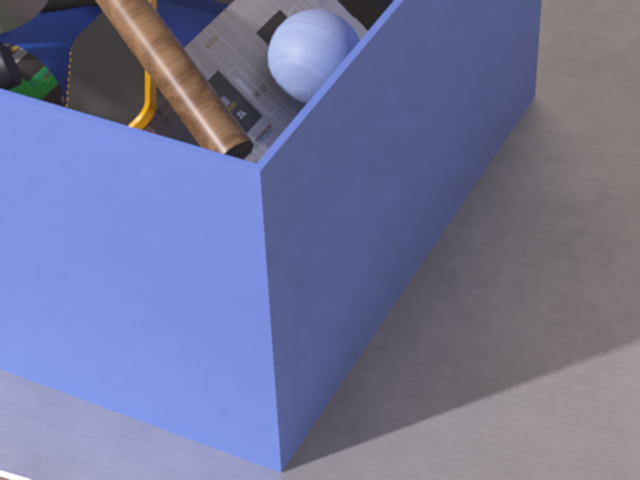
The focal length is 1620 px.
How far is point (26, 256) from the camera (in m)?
0.91
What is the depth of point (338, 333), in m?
0.94
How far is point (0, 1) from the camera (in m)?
1.07
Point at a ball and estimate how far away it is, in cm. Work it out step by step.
Pixel: (309, 51)
Opposite edges: (276, 84), (335, 14)
Span in the image = √((335 - 276)² + (84 - 14)²) = 92 px
Physical span ≈ 5.3 cm
Depth = focal length × physical span / span in the image = 1620 × 5.3 / 92 = 93.3 cm
